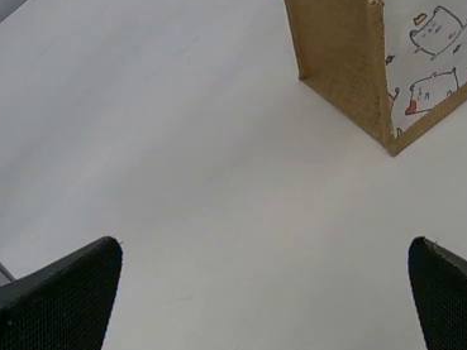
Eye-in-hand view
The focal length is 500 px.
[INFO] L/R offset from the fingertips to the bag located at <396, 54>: Right: 9.6 centimeters
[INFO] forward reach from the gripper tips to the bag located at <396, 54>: 22.7 centimeters
